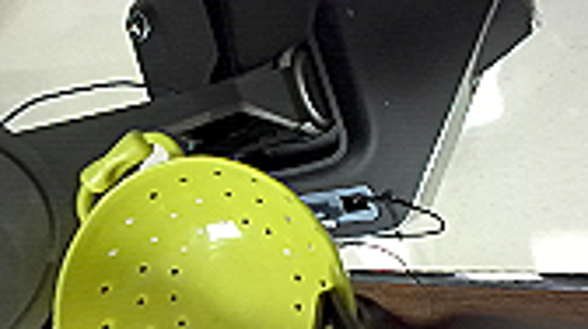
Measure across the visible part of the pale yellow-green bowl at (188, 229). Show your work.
Real span ≈ 11.2 cm
Opposite edges: (78, 229), (323, 229)
Apparent span = 323 − 78 = 245 px
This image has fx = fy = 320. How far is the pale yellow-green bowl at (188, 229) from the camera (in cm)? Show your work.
Distance = focal length × real span / apparent span = 320 × 11.2 / 245 = 14.6 cm
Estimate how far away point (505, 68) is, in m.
0.611
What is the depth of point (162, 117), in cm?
27.7
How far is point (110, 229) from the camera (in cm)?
14.8
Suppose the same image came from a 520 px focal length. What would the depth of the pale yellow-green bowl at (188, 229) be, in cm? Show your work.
Distance = focal length × real span / apparent span = 520 × 11.2 / 245 = 23.8 cm
